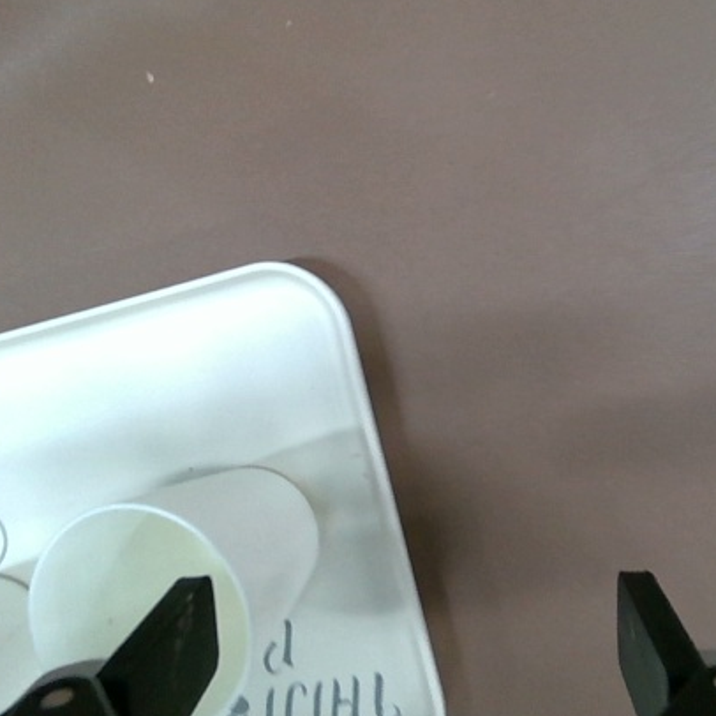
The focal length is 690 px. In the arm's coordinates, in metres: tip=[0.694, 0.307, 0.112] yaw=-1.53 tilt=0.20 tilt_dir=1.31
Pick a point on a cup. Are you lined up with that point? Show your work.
Cup: pixel (238, 526)
Spot straight below the gripper: (485, 468)
Offset right in the image ~ -0.076 m
Offset up in the image ~ -0.007 m
Image right, in the arm's axes = (cos(yaw), sin(yaw)) = (cos(-1.53), sin(-1.53)) = (0.041, -0.999)
Image up, in the arm's axes = (-sin(yaw), cos(yaw)) = (0.999, 0.041)
Move = offset right * image right + offset up * image up = -0.076 * (0.041, -0.999) + (-0.007) * (0.999, 0.041) = (-0.010, 0.076) m
New position = tip + move = (0.694, 0.307) + (-0.010, 0.076) = (0.684, 0.383) m
Length of the move = sqrt((-0.010)**2 + 0.076**2) = 0.077 m
Lined up (within 0.02 m)? 0.077 >= 0.02, so no
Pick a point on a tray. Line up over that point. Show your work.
Tray: pixel (46, 422)
Spot straight below the gripper: (485, 468)
Offset right in the image ~ -0.196 m
Offset up in the image ~ 0.017 m
Image right, in the arm's axes = (cos(yaw), sin(yaw)) = (cos(-1.53), sin(-1.53)) = (0.041, -0.999)
Image up, in the arm's axes = (-sin(yaw), cos(yaw)) = (0.999, 0.041)
Move = offset right * image right + offset up * image up = -0.196 * (0.041, -0.999) + 0.017 * (0.999, 0.041) = (0.009, 0.197) m
New position = tip + move = (0.694, 0.307) + (0.009, 0.197) = (0.703, 0.504) m
Length of the move = sqrt(0.009**2 + 0.197**2) = 0.197 m
Lined up already (within 0.02 m)? 0.197 >= 0.02, so no
